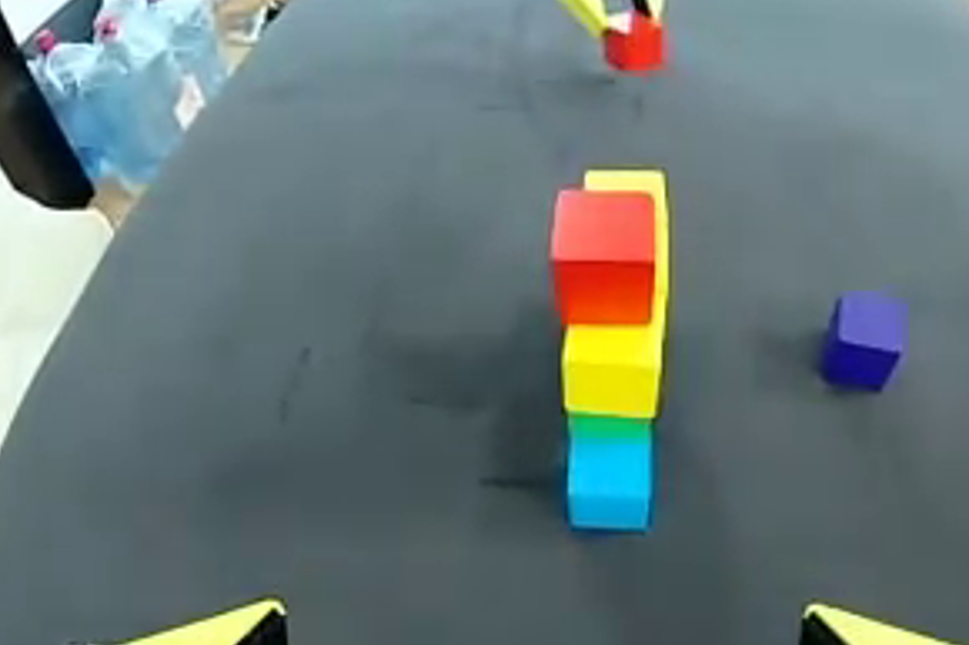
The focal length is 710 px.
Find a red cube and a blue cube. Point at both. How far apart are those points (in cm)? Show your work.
Red cube: pixel (599, 228), depth ≈ 20.3 cm
Blue cube: pixel (609, 462), depth ≈ 25.6 cm
Gap across the image ≈ 7.6 cm
Depth gap = 25.6 − 20.3 = 5.3 cm
Total distance = √(gap across the image² + depth gap²) = √(7.6² + 5.3²) = 9.3 cm
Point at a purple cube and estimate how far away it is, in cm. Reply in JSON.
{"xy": [867, 329], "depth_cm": 28.4}
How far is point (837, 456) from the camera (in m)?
0.282
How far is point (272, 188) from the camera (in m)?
0.423
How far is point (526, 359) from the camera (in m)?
0.326
